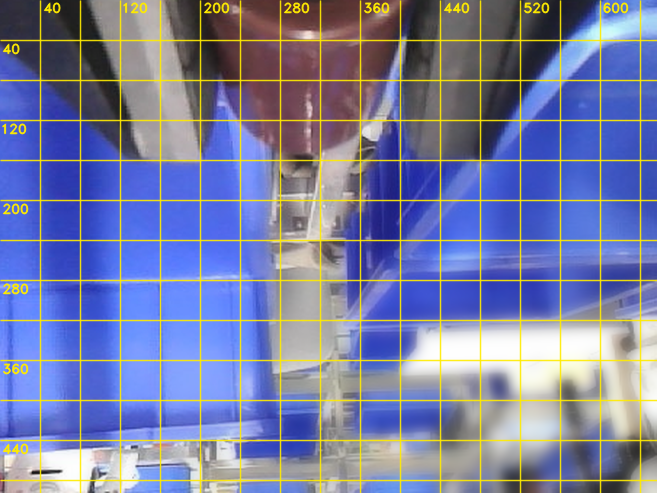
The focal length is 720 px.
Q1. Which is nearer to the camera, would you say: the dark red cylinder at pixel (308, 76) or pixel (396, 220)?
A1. The dark red cylinder at pixel (308, 76), I think.

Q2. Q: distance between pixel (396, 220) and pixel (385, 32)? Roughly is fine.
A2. 0.55 m or so.

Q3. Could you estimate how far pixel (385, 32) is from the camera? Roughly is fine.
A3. Looks like 0.10 m.

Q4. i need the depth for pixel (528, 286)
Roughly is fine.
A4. That's 1.15 m.

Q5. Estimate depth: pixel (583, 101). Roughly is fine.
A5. About 0.71 m.

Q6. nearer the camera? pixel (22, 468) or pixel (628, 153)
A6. pixel (628, 153)

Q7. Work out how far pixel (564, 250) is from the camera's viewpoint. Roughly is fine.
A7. That's 0.67 m.

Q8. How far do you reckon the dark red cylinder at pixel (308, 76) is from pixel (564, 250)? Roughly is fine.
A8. roughly 0.60 m

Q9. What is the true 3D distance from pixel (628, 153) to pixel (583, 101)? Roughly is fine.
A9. Close to 0.07 m.

